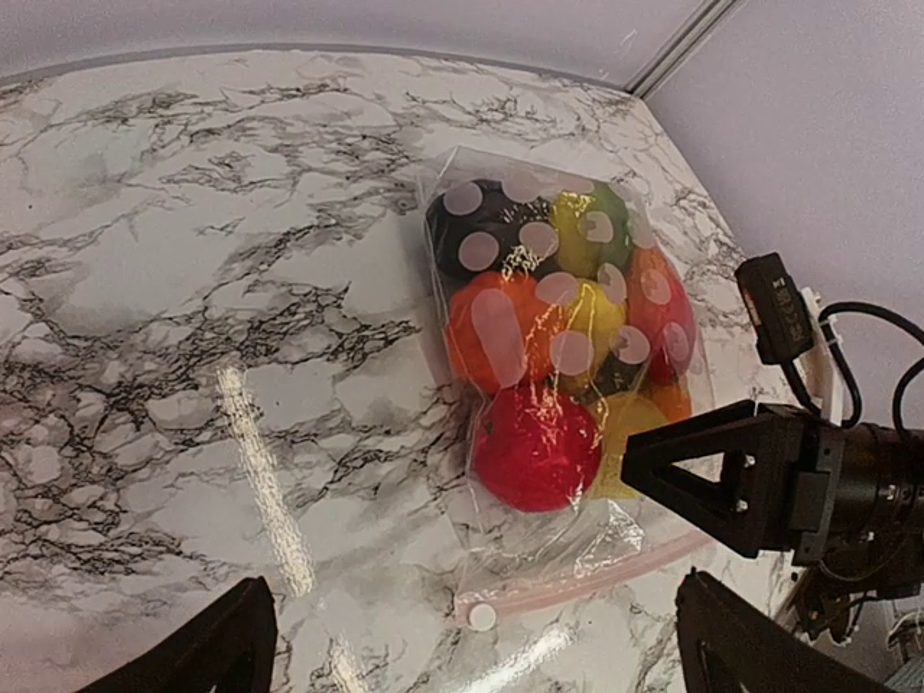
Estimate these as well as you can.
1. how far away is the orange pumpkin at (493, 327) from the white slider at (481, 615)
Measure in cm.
17.6
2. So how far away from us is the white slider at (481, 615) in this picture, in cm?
27.1
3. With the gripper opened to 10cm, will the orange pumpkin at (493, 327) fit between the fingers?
Yes
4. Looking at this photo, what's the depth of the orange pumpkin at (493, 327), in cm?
28.1
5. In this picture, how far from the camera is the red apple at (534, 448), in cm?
26.1
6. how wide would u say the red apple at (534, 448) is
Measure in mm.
76
